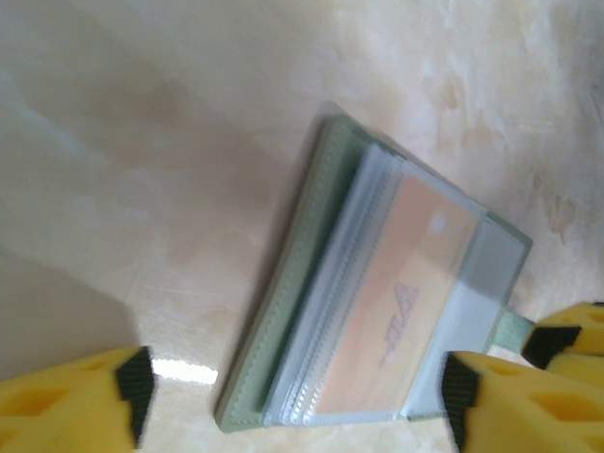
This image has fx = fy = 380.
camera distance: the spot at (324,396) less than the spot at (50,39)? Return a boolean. False
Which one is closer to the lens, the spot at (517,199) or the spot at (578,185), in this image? The spot at (517,199).
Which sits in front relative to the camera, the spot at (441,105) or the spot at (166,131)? The spot at (166,131).
